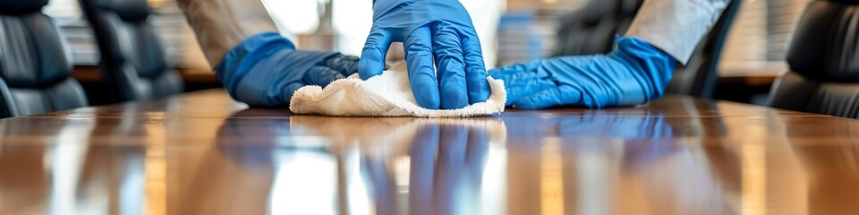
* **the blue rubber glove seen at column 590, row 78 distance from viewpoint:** 5 feet
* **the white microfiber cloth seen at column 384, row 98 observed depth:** 4 feet
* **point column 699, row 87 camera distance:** 6 feet
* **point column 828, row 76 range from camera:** 5 feet
